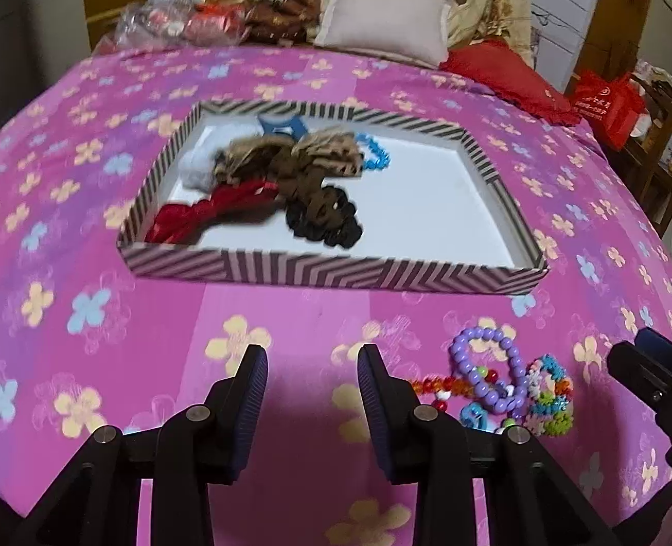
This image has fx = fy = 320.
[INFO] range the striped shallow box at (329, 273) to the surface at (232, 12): 37 in
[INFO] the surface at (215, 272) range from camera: 8 in
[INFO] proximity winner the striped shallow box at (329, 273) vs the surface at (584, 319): the striped shallow box at (329, 273)
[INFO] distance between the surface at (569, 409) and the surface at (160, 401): 12 in
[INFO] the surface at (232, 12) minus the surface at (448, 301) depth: 17 in
